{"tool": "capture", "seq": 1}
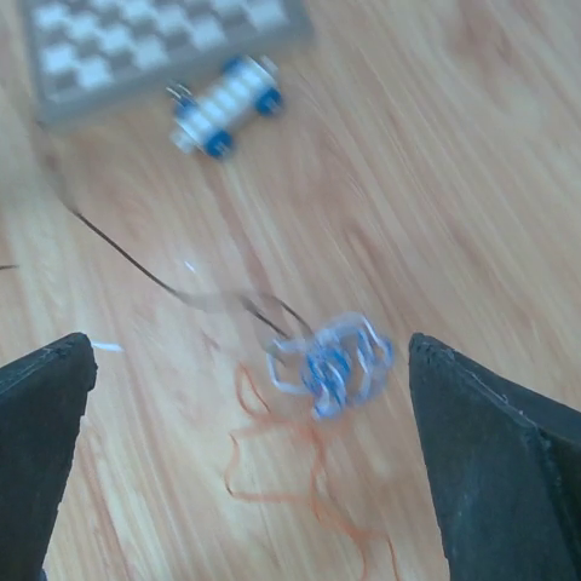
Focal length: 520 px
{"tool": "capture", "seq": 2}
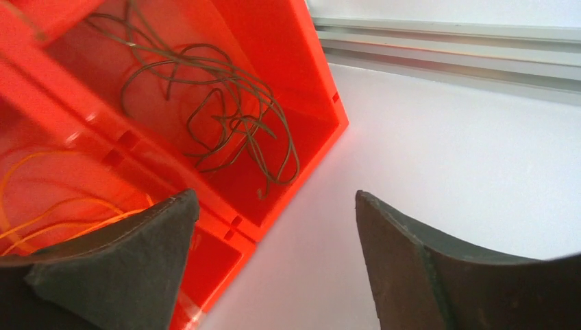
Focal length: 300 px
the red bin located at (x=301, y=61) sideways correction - 1.5 centimeters right.
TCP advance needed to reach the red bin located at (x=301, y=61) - 9.3 centimeters.
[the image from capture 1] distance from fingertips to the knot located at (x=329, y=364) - 30.0 centimeters.
